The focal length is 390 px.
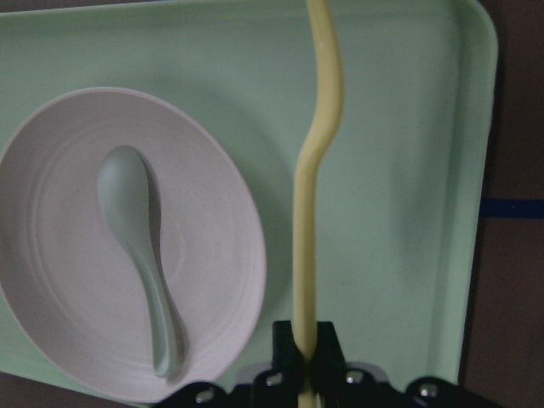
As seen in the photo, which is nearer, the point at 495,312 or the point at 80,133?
the point at 495,312

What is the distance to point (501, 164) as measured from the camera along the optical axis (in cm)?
20.3

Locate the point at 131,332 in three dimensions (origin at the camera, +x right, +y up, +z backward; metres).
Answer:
(-0.099, -0.089, -0.274)

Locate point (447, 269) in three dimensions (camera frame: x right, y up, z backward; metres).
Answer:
(0.096, -0.035, -0.218)

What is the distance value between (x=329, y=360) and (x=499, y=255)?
13.3cm

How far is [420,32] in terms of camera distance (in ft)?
0.668

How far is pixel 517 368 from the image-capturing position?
21.5 cm

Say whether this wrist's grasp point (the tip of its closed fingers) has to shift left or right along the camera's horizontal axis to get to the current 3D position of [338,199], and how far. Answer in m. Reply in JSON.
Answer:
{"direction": "right", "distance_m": 0.026}

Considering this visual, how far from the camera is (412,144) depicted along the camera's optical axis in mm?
213

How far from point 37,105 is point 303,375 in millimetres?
255

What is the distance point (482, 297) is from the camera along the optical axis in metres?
0.215

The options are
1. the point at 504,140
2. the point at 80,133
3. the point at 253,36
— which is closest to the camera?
the point at 504,140

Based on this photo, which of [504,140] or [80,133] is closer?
[504,140]

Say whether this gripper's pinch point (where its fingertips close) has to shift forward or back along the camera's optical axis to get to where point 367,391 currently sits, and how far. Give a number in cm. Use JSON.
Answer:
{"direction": "back", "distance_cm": 5.3}

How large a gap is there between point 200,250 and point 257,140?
0.259ft

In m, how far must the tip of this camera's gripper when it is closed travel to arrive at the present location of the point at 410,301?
0.093

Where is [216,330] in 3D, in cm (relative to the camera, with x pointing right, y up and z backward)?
(-3.6, -8.0, -25.3)

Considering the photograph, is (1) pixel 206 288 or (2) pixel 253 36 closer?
(2) pixel 253 36

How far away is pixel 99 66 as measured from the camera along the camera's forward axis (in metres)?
0.255

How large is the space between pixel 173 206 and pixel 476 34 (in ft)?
0.636

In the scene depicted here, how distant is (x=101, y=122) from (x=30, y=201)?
82 mm

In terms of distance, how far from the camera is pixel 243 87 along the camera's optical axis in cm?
23.2

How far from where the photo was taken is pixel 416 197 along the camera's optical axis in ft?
0.710

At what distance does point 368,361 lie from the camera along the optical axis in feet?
0.778

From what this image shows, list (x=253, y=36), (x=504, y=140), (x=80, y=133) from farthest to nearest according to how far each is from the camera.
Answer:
(x=80, y=133) → (x=253, y=36) → (x=504, y=140)

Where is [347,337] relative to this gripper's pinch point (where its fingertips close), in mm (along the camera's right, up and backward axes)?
(33, -22, -78)
